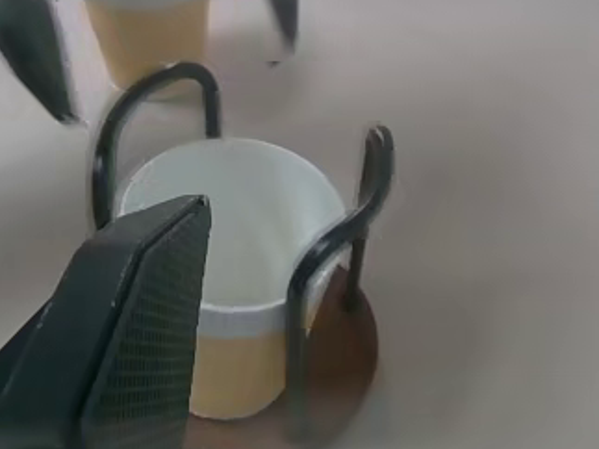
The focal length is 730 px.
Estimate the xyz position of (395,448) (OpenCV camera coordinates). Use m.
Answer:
(0.038, 0.087, 0.296)

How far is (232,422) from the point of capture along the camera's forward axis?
293mm

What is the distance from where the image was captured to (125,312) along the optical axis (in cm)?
7.1

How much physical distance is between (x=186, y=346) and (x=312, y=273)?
13.7 centimetres

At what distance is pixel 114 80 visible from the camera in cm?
40.5

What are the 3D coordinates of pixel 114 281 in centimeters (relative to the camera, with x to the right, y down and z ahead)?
(-1.8, 0.5, 7.3)

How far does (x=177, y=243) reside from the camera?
8.9cm

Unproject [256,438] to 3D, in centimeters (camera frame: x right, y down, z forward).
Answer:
(-1.6, 8.1, 29.2)

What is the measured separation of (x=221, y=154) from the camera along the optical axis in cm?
26.5

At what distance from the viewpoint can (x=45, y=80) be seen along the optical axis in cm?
19.3

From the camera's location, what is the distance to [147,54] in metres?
0.383

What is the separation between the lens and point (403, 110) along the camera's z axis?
16.27 inches

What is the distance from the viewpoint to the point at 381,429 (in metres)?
0.300
